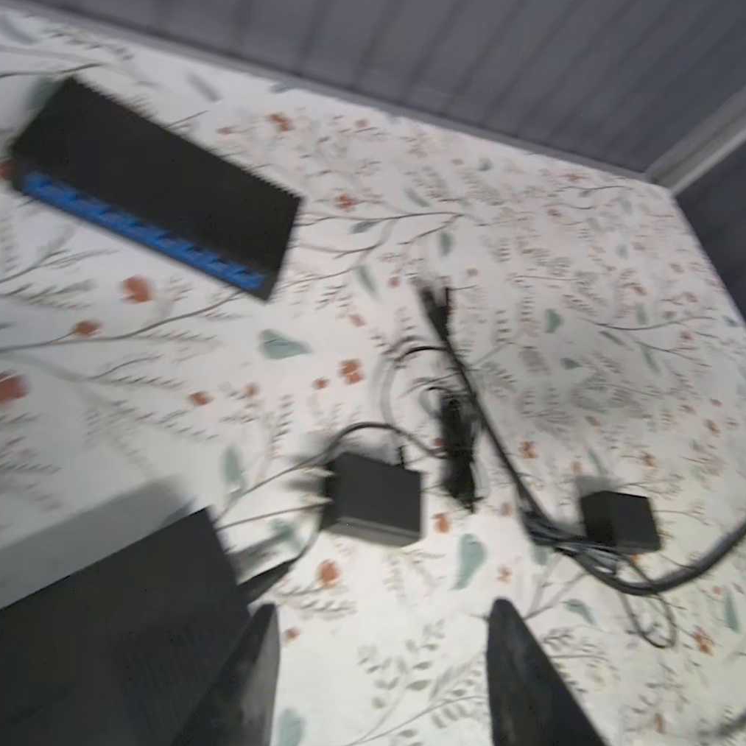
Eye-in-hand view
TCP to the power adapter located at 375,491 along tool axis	13.3 cm
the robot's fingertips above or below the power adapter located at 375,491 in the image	below
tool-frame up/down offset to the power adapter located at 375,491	down by 8.7 cm
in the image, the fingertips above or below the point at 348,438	below
